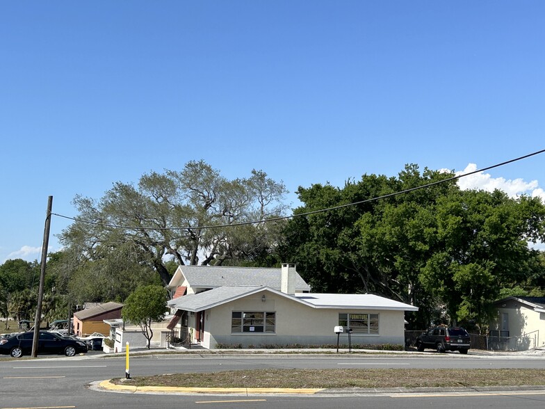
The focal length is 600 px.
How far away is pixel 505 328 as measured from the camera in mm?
46969

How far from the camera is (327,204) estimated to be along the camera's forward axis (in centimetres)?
5869

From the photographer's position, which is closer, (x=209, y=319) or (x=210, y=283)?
(x=209, y=319)

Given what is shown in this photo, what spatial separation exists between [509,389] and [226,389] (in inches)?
310

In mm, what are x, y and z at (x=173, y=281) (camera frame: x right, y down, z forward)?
(-8998, 6977, 54719)

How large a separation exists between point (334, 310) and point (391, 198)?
68.2 ft

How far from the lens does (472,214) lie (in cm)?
4641

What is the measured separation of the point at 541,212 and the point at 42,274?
36237 millimetres

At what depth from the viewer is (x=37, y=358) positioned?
30.8m

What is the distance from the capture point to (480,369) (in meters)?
21.7

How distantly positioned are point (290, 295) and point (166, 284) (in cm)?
3107

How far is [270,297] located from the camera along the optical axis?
36.8 m

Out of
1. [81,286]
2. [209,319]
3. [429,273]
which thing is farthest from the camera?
[81,286]

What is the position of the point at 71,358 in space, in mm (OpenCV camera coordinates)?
(-10133, 7780, 30438)

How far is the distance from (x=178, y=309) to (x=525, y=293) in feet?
155

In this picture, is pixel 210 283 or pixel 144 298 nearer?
pixel 144 298

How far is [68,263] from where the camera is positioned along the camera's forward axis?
203 feet

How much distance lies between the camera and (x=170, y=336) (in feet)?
134

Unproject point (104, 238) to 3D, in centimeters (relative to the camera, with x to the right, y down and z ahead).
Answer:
(-1711, 344, 6141)

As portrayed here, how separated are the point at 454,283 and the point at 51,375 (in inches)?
1336

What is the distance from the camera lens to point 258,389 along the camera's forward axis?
1562cm

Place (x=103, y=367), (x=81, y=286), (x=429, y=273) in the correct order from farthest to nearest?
1. (x=81, y=286)
2. (x=429, y=273)
3. (x=103, y=367)
